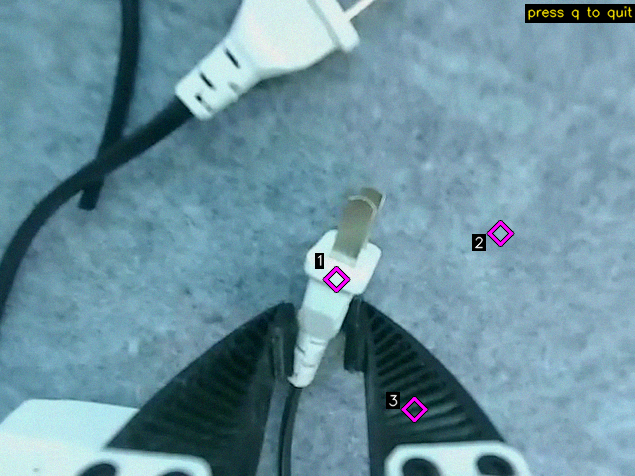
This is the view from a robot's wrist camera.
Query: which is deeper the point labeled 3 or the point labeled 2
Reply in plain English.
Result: The point labeled 2 is the more distant one.
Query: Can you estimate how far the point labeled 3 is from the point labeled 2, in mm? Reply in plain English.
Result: 49 millimeters or so.
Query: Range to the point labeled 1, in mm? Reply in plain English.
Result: Depth: 97 millimeters.
